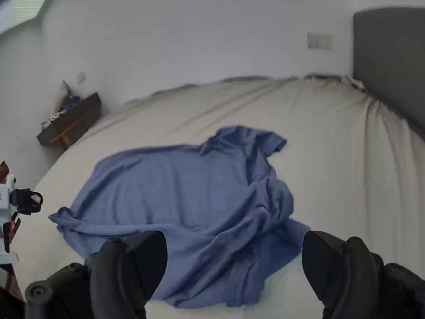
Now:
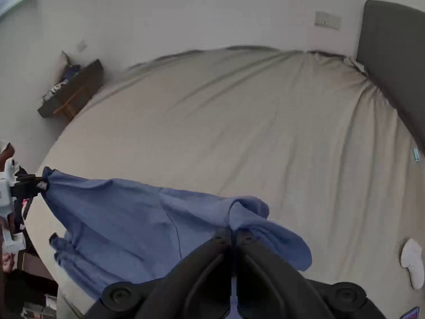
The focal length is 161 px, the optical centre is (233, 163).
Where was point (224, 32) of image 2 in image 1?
[218, 64]
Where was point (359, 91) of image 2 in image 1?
[364, 107]
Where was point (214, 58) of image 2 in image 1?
[209, 90]
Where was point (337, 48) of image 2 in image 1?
[332, 69]
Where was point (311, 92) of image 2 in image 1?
[314, 113]
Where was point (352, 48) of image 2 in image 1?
[347, 67]
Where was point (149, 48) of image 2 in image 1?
[145, 83]
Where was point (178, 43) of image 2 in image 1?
[174, 78]
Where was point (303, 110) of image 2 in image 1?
[309, 132]
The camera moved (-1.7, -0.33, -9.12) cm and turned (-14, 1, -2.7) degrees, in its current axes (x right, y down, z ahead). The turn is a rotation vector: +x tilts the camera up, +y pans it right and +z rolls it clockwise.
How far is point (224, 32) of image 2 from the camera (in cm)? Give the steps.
In image 1: (218, 64)
Lens distortion: too large to triangulate
Depth by eye ≈ 87.3 cm
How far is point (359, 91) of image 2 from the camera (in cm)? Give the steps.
In image 1: (364, 107)
Lens distortion: too large to triangulate
Depth by eye ≈ 53.8 cm
